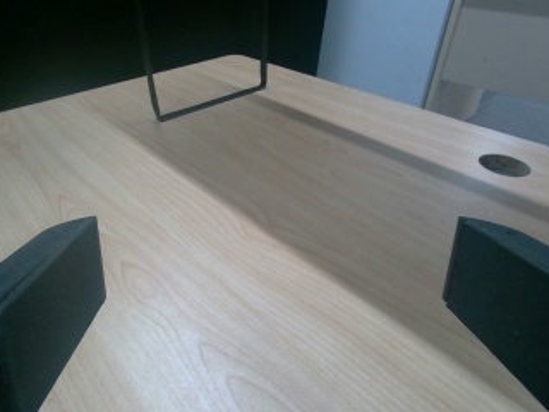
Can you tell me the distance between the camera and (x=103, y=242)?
38.3cm

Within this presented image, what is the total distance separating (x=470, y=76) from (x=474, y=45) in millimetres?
124

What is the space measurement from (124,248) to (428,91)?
1736 mm

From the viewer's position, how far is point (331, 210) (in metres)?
0.456

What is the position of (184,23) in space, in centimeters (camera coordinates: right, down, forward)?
(-27.2, -55.1, 110.2)

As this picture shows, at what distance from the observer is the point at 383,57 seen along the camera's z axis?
182.6 centimetres

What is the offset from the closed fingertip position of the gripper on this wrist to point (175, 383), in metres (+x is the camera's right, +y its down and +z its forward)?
(-0.072, 0.125, 0.157)

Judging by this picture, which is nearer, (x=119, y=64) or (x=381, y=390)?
(x=381, y=390)

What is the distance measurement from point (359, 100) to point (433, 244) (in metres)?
0.421

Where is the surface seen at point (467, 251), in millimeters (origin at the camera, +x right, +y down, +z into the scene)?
(47, 11, 95)

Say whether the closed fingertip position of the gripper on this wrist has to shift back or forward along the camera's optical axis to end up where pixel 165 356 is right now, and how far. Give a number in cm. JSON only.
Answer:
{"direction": "forward", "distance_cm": 17.4}

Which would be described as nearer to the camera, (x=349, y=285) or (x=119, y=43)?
(x=349, y=285)

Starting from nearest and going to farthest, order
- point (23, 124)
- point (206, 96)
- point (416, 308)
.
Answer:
point (416, 308) < point (23, 124) < point (206, 96)

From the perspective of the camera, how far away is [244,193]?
0.475m

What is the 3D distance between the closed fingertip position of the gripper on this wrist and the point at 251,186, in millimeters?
378

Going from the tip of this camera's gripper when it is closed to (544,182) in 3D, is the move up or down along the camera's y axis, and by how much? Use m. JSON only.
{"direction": "up", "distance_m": 0.038}

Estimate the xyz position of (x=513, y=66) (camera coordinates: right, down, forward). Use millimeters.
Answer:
(924, -543, 1524)

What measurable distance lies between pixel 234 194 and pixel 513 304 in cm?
40.3

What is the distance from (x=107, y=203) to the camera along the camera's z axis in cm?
43.9

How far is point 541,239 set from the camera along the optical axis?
431 mm

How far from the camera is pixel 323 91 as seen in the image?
0.791 meters

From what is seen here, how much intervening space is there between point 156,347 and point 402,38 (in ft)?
5.937

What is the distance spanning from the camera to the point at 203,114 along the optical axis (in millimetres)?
675

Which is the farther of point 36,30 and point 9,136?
point 36,30

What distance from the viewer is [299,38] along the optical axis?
1662 millimetres

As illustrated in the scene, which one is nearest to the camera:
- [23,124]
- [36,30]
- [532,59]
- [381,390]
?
[381,390]

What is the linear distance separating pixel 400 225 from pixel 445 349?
158 millimetres
